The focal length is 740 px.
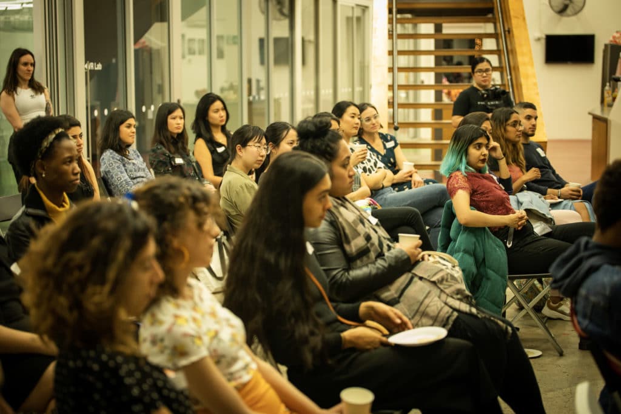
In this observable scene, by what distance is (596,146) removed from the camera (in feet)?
32.1

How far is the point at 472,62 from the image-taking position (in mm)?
7781

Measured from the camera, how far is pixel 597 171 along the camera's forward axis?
984 centimetres

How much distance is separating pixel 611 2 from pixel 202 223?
58.7ft

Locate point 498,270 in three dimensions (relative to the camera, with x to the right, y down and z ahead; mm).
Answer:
(1019, 342, 4008)

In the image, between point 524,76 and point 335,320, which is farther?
point 524,76

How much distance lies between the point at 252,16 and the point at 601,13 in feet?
35.5

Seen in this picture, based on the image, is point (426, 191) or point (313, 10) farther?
point (313, 10)

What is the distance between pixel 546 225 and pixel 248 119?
20.3 feet

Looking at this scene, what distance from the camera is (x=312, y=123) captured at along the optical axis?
3135 mm

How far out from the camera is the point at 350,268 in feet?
9.32

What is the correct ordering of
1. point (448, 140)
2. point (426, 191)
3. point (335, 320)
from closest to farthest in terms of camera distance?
point (335, 320), point (426, 191), point (448, 140)

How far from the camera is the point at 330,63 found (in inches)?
482

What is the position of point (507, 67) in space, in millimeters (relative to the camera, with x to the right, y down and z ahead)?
(2710, -1915, 10133)

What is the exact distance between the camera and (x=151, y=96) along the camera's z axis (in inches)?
308

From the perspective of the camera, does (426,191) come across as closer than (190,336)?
No

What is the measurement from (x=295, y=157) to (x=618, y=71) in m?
9.41

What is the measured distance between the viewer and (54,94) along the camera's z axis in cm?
614

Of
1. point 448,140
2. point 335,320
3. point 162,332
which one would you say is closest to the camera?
point 162,332

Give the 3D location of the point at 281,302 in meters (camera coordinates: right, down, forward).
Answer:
(-0.09, 0.29, 2.26)

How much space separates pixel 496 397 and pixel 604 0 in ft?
56.7

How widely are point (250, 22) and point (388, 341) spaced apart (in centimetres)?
832

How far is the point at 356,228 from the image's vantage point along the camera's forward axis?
9.43 ft
